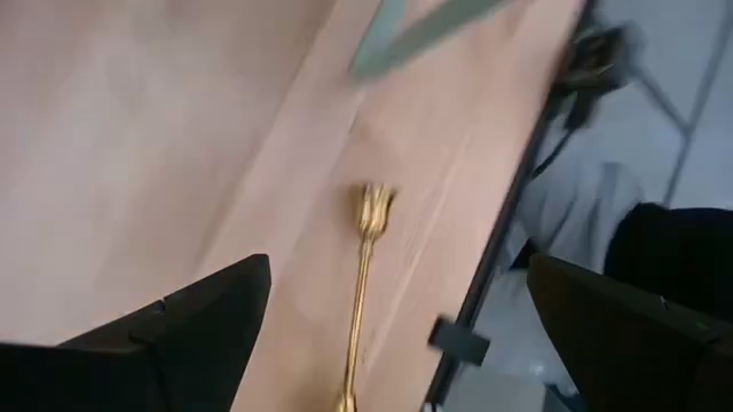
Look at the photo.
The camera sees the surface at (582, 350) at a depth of 85 mm.
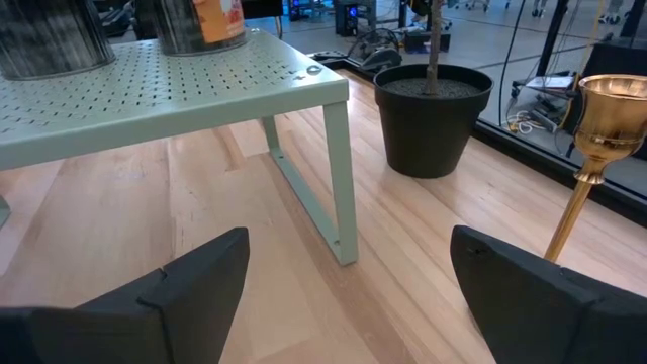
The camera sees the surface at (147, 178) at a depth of 403 mm.
